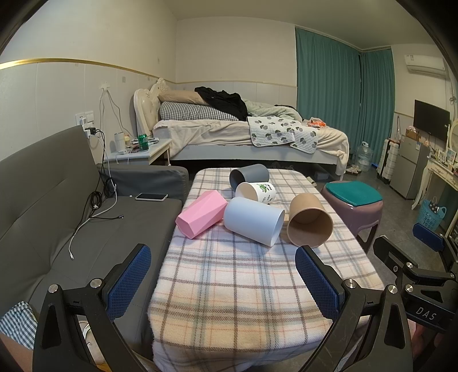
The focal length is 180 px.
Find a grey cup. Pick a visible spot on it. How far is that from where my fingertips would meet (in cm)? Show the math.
Where the fingertips would meet: at (222, 242), depth ≈ 13.1 cm
Grey cup: at (249, 176), depth ≈ 45.5 cm
Forward = object depth - fingertip depth = 45.5 - 13.1 = 32.4 cm
Right of the fingertips ≈ 7.1 cm
Down from the fingertips ≈ -8.7 cm
Straight-line distance = √(forward² + right² + down²) = √(32.4² + 7.1² + (-8.7)²) = 34.3 cm
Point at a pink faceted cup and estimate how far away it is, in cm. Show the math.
Location: (202, 213)
Edges: (181, 232), (223, 197)
Size in pixels = √((223 - 181)² + (232 - 197)²) = 55 px
True size ≈ 10.8 cm
Distance from the camera = focal length · true size / size in pixels = 180 · 10.8 / 55 = 35.3 cm
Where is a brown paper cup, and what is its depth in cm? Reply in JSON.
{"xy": [309, 220], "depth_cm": 35.5}
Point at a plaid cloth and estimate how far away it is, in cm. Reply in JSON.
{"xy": [238, 286], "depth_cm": 23.7}
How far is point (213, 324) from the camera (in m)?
0.18
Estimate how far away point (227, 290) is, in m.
0.23
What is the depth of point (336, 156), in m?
1.48
